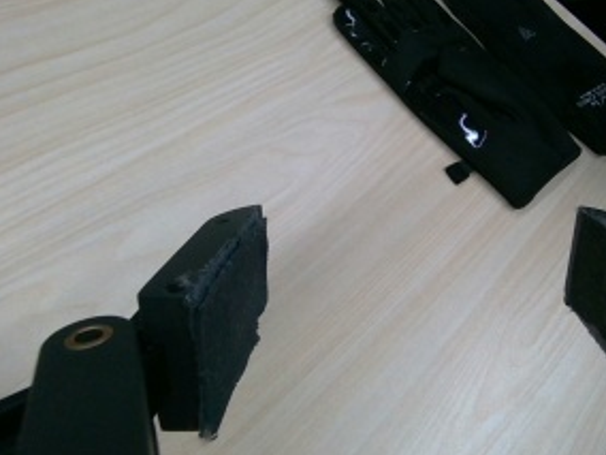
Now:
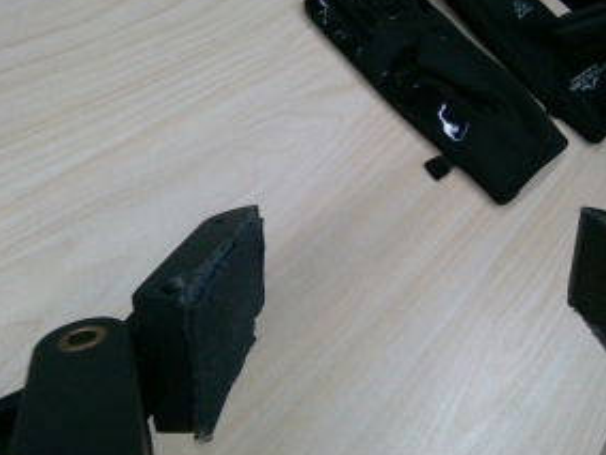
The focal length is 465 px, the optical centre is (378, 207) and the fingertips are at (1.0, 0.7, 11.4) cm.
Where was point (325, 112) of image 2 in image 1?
[352, 118]
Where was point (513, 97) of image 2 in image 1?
[529, 107]
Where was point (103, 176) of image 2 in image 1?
[151, 173]
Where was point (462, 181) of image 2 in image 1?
[480, 186]
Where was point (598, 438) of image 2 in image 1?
out of view
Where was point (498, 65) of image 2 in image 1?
[514, 78]
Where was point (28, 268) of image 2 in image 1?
[85, 255]
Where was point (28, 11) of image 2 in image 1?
[82, 22]
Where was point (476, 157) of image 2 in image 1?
[494, 163]
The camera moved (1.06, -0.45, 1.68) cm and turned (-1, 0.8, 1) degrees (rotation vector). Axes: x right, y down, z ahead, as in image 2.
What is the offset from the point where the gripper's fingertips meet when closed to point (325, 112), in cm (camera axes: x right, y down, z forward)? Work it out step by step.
Same point in image 1: (352, 118)
Lens distortion: small
Without the rotation = (352, 118) rotated by (1, -0.8, -1) degrees = (344, 110)
Disparity in x = 344 - 325 = 19 px
Pixels from centre = 344 - 378 = -34 px
Depth = (focal length * move right - pixels from centre * move ahead) / disparity = (465 * 1.06 - (-34) * 1.68) / 19 = (492.9 - (-57.12)) / 19 = 550.02 / 19 = 28.9 cm
Right of the camera = (x - centre x) * depth / focal length = (325 - 378) * 28.9 / 465 = -3.3 cm
Down from the camera = (y - centre y) * depth / focal length = (112 - 207) * 28.9 / 465 = -5.9 cm
From the fingertips = (right, down, depth) - fingertips = (-3.3, -5.9, 28.9) - (1.0, 0.7, 11.4) = (-4.3, -6.6, 17.5) cm
Between the fingers? no
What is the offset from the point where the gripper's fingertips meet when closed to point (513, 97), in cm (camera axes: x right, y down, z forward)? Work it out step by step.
Same point in image 1: (529, 107)
Lens distortion: small
Without the rotation = (529, 107) rotated by (1, -0.8, -1) degrees = (521, 96)
Disparity in x = 521 - 513 = 8 px, too small to triangulate
Depth ~ 31.8 cm
Right of the camera = (x - centre x) * depth / focal length = (513 - 378) * 31.8 / 465 = 9.2 cm
Down from the camera = (y - centre y) * depth / focal length = (97 - 207) * 31.8 / 465 = -7.5 cm
From the fingertips = (right, down, depth) - fingertips = (9.2, -7.5, 31.8) - (1.0, 0.7, 11.4) = (8.2, -8.2, 20.4) cm
Between the fingers? no
